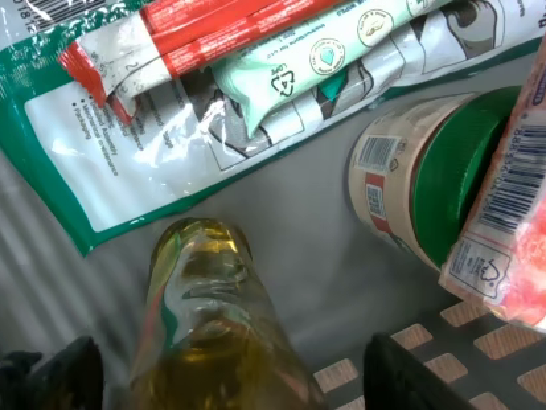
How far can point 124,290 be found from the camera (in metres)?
0.187

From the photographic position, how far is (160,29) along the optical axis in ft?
0.447

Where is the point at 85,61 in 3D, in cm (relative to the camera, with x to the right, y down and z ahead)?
(-6.4, -4.9, 14.0)

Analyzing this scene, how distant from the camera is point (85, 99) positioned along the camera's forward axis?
0.524ft

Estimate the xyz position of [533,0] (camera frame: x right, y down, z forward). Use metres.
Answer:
(0.108, -0.085, 0.188)

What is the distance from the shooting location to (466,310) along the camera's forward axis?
19.3cm

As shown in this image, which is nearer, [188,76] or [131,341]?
[188,76]

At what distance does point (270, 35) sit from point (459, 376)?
0.457ft

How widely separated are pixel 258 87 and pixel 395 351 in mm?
106

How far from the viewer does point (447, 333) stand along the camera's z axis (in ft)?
0.606

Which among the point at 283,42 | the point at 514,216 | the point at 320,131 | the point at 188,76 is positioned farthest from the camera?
the point at 320,131

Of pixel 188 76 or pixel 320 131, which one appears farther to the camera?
pixel 320 131

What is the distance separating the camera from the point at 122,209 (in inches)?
6.81

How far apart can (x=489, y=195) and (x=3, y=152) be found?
16.7 cm

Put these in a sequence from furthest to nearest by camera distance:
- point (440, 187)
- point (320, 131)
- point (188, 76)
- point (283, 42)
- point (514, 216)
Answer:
point (320, 131)
point (188, 76)
point (283, 42)
point (440, 187)
point (514, 216)

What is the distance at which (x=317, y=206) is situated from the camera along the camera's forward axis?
0.642 ft

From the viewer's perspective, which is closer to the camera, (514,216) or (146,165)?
(514,216)

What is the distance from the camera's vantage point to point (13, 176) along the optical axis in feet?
0.559

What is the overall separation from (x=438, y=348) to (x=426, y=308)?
2.7 centimetres

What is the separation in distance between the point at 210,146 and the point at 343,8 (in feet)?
0.228

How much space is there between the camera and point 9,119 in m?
0.155

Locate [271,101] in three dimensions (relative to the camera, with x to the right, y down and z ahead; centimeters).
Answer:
(-0.1, -3.7, 15.6)
